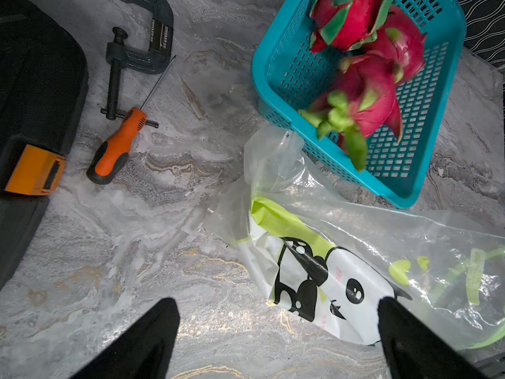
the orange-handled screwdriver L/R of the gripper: left
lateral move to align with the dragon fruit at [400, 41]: 7.0 inches right
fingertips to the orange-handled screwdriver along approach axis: 6.0 inches
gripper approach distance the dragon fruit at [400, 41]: 12.5 inches
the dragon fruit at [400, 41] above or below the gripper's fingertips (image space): above
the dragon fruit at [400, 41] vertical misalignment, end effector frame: 4.7 inches up
